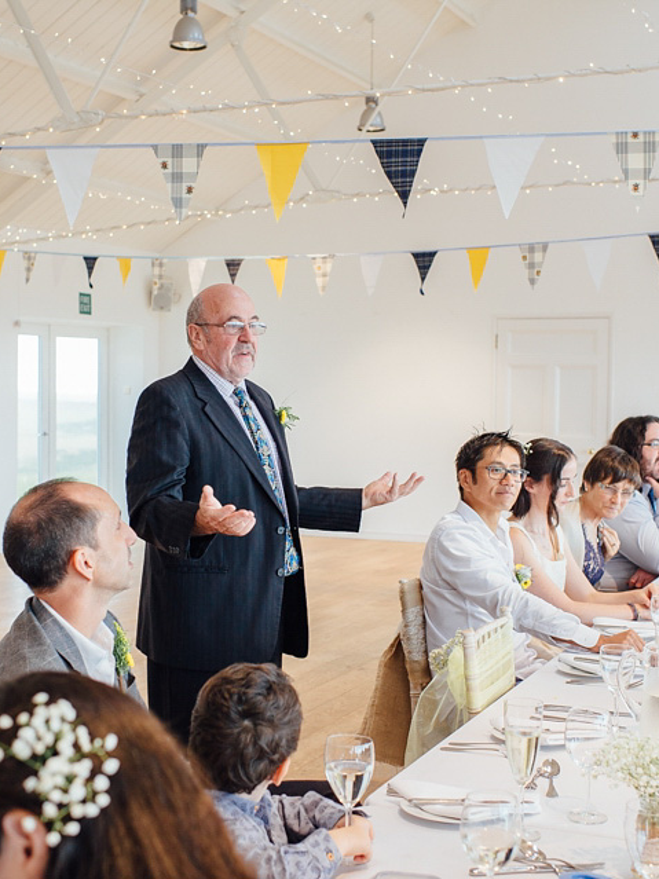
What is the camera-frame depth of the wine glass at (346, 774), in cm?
179.9
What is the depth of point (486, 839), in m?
1.541
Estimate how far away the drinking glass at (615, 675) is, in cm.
220.1
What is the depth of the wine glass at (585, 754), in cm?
217.5
